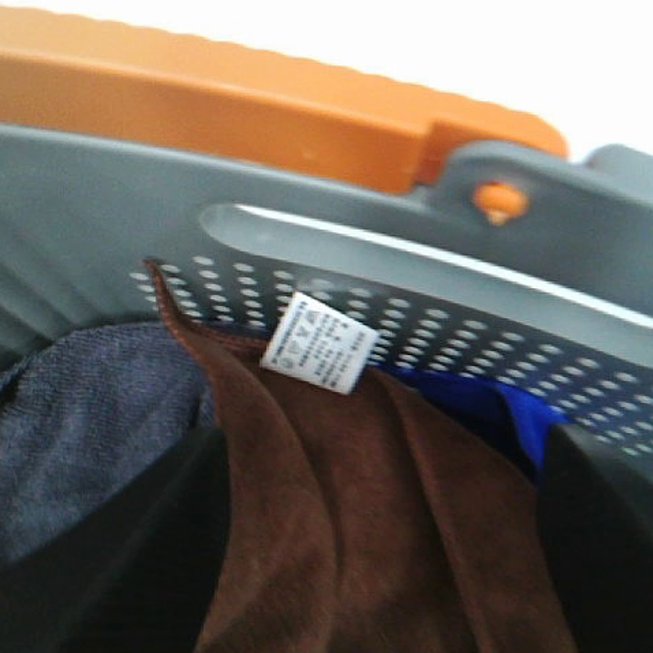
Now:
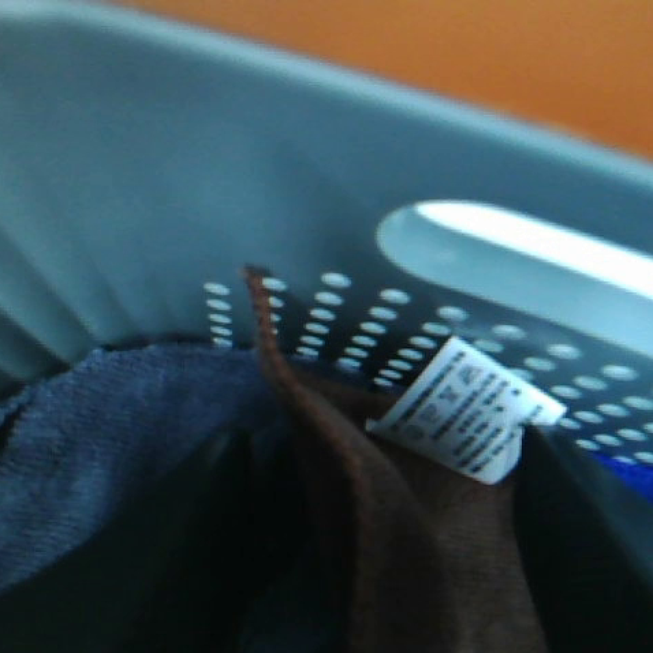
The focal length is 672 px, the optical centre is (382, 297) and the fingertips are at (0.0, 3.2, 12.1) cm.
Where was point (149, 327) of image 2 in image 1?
[107, 309]
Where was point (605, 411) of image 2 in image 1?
[422, 335]
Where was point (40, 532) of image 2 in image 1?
[43, 453]
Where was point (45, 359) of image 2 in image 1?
[36, 337]
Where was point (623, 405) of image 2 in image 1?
[424, 328]
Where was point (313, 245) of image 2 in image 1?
[174, 239]
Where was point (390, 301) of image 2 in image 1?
[243, 271]
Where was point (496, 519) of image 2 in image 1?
[350, 417]
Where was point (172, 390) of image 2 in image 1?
[126, 352]
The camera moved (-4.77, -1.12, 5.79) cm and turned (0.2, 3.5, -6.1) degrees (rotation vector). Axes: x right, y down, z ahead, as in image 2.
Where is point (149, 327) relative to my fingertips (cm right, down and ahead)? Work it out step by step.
Same point in image 1: (107, 309)
Lens distortion: small
Corrected for the turn = (107, 309) rotated by (-0.2, -3.5, 6.1) degrees = (58, 279)
Shift in x = 58 - 149 = -91 px
Pixels from centre = 58 - 382 = -324 px
Depth = (focal length · move right - pixels from centre · move ahead) / shift = (672 · (-4.77) - (-324) · 5.79) / (-91) = (-3205.44 - (-1875.96)) / (-91) = -1329.48 / (-91) = 14.6 cm
Right of the camera = (x - centre x) · depth / focal length = (149 - 382) · 14.6 / 672 = -5.1 cm
Down from the camera = (y - centre y) · depth / focal length = (327 - 297) · 14.6 / 672 = 0.7 cm
From the fingertips = (right, down, depth) - fingertips = (-5.1, 0.7, 14.6) - (0.0, 3.2, 12.1) = (-5.1, -2.5, 2.5) cm
Is that point where the fingertips would close? no
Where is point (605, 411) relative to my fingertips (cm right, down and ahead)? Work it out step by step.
Same point in image 1: (422, 335)
Lens distortion: small
Corrected for the turn = (422, 335) rotated by (-0.2, -3.5, 6.1) degrees = (377, 339)
Shift in x = 377 - 605 = -228 px
Pixels from centre = 377 - 382 = -5 px
Depth = (focal length · move right - pixels from centre · move ahead) / shift = (672 · (-4.77) - (-5) · 5.79) / (-228) = (-3205.44 - (-28.95)) / (-228) = -3176.49 / (-228) = 13.9 cm
Right of the camera = (x - centre x) · depth / focal length = (605 - 382) · 13.9 / 672 = 4.6 cm
Down from the camera = (y - centre y) · depth / focal length = (411 - 297) · 13.9 / 672 = 2.4 cm
From the fingertips = (right, down, depth) - fingertips = (4.6, 2.4, 13.9) - (0.0, 3.2, 12.1) = (4.6, -0.8, 1.8) cm
Is that point where the fingertips would close? no
